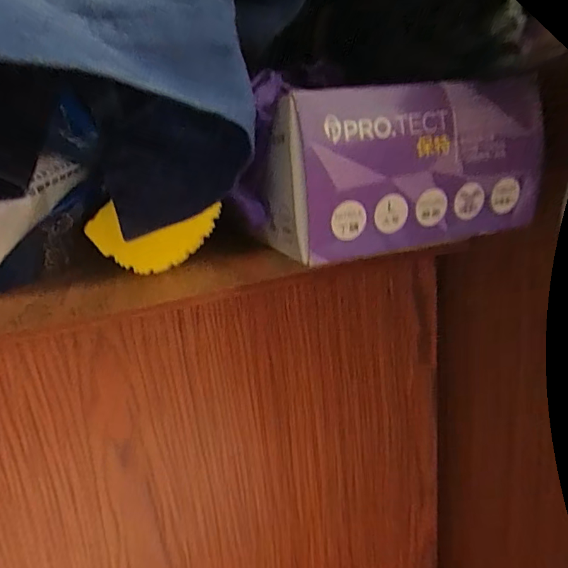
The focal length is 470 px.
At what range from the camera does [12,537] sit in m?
0.245

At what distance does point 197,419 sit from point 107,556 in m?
0.092

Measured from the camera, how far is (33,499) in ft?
0.806

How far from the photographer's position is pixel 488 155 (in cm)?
21.2

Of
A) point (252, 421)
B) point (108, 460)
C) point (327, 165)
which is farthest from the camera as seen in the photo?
point (252, 421)

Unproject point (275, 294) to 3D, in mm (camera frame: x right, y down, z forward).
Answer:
(-5, 6, 251)

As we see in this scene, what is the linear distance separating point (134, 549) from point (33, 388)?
0.117 metres

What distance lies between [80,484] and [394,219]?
0.215m

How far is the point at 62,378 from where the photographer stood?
0.232m

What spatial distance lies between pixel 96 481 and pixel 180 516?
58mm

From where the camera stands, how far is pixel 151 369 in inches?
9.73

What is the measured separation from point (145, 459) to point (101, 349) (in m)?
0.077

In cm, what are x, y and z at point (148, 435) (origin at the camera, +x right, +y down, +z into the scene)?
(-7.6, 8.5, 26.3)

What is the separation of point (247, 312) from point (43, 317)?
0.098m

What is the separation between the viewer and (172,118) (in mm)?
169

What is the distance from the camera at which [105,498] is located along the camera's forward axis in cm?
26.0

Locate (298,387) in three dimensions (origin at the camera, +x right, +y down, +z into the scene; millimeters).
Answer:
(9, 65, 295)

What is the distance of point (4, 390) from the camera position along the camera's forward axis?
22.6 centimetres

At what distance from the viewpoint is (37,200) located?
0.681 ft

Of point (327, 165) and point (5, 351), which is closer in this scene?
point (327, 165)

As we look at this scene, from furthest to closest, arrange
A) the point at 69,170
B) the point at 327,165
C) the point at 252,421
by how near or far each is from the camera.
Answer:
the point at 252,421, the point at 69,170, the point at 327,165

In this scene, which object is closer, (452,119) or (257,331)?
(452,119)

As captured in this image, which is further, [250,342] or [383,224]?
[250,342]
